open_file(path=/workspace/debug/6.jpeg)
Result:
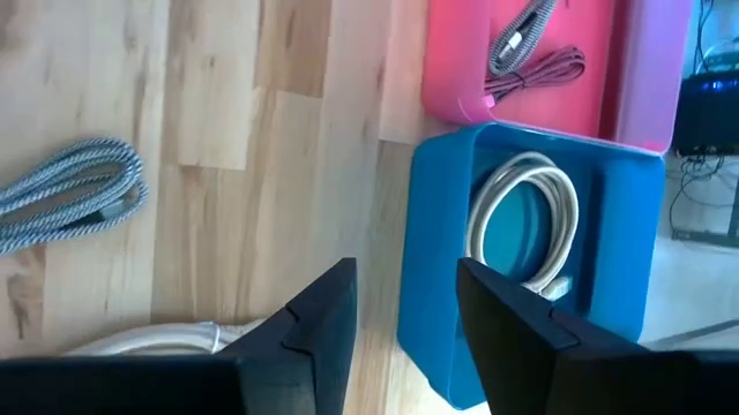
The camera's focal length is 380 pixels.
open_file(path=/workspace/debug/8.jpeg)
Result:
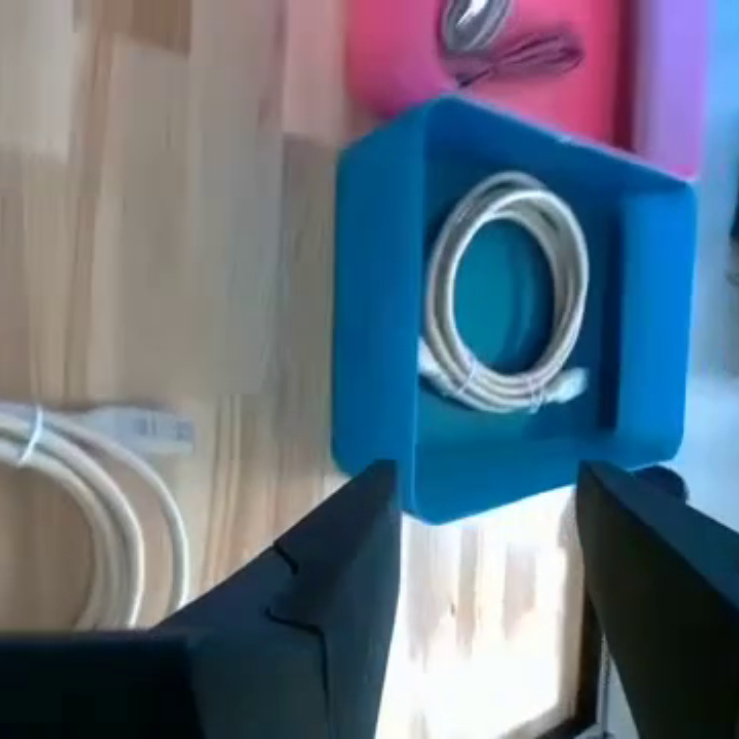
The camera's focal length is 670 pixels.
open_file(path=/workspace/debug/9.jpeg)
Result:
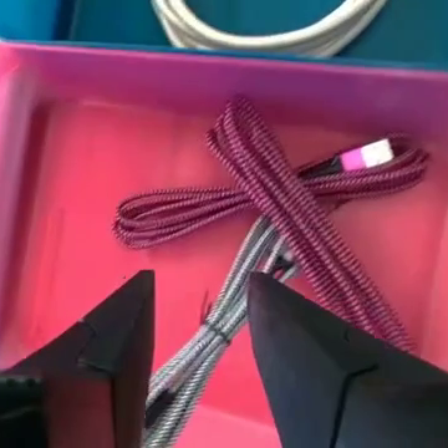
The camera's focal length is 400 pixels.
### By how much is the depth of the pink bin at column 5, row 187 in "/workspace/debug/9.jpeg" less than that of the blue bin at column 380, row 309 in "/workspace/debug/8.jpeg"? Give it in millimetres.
62 mm.

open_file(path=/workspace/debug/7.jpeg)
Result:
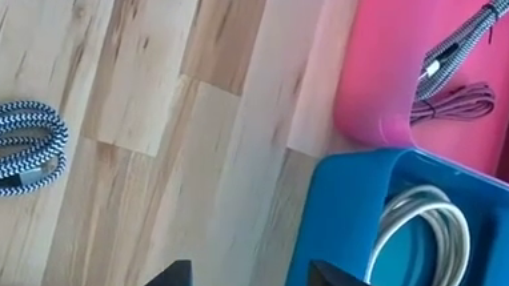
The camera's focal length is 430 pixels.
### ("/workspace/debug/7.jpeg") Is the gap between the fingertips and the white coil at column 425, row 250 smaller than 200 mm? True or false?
False.

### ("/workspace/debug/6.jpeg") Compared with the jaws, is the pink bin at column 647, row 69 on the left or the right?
Right.

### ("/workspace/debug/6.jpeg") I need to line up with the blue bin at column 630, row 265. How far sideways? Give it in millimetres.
Right by 242 mm.

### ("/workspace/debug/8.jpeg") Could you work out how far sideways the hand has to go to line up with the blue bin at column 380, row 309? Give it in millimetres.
Left by 36 mm.

